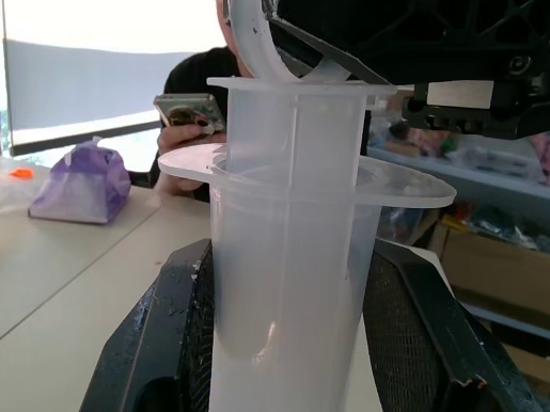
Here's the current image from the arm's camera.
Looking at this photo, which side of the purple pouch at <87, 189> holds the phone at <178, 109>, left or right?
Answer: right
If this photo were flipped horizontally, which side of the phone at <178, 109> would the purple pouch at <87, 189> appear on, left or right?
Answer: right
